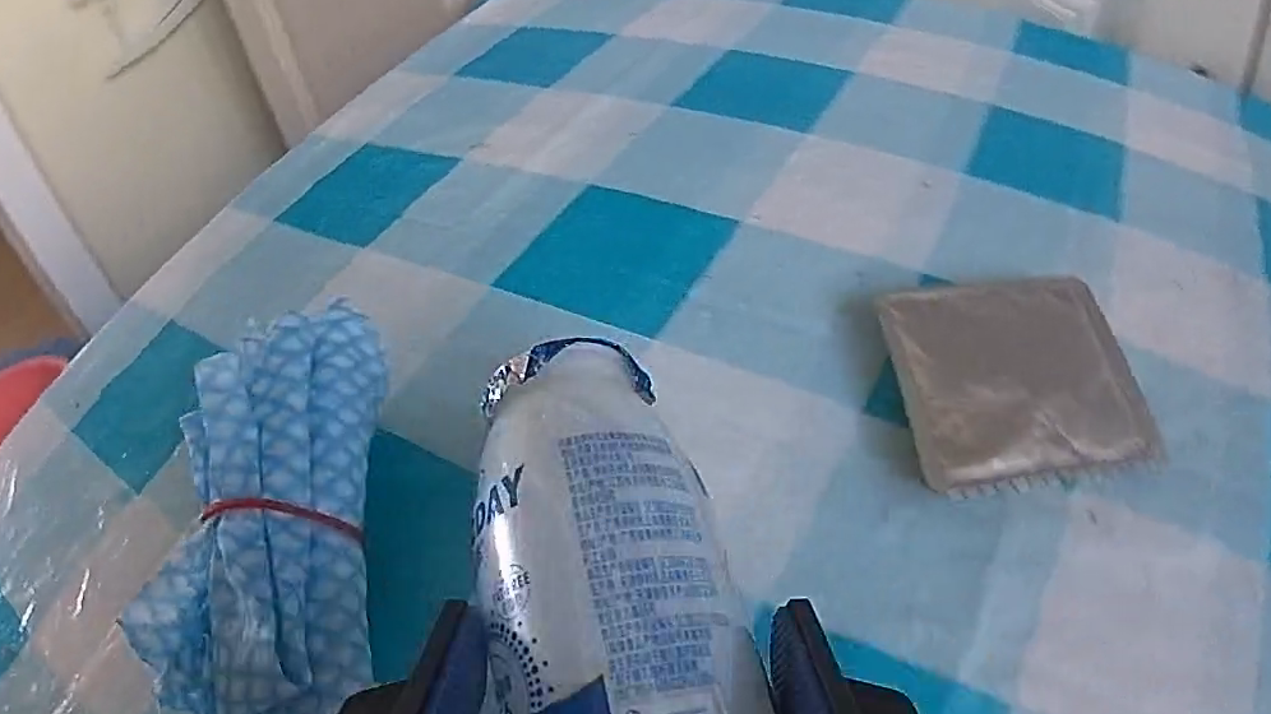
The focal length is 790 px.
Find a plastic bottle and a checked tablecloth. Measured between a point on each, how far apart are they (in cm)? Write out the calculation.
Plastic bottle: pixel (618, 639), depth ≈ 10.2 cm
Checked tablecloth: pixel (1205, 245), depth ≈ 20.9 cm
Difference in the image plane ≈ 21.3 cm
Depth difference = 20.9 − 10.2 = 10.7 cm
Distance = √(difference in the image plane² + depth difference²) = √(21.3² + 10.7²) = 23.8 cm
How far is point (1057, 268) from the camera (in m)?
0.209
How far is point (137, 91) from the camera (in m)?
0.642
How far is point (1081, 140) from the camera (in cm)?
24.9
